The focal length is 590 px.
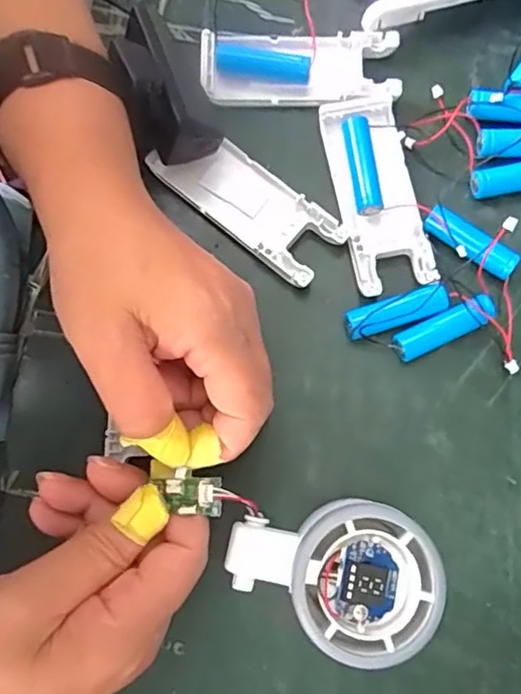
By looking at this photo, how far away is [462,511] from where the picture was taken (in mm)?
275

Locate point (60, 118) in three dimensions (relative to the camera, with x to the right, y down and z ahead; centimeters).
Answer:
(-8.1, -9.4, 24.6)

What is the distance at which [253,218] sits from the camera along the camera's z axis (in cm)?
30.8

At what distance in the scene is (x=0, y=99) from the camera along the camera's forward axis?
0.840 feet

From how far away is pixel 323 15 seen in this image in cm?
33.1

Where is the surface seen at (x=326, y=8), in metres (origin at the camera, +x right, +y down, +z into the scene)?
(0.039, -0.193, 0.333)

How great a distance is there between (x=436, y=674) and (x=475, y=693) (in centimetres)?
1.9

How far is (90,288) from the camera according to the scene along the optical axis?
0.727 feet

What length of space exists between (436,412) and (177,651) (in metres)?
0.16

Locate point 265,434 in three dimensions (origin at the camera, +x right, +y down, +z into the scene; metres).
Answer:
(0.004, 0.043, 0.288)

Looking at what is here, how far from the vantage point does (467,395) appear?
287 millimetres

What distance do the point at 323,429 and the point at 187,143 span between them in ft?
0.50

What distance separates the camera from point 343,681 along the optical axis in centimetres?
26.1

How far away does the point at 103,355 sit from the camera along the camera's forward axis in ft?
0.72

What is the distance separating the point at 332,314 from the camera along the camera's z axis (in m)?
0.30

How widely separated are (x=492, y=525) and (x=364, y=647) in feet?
0.30
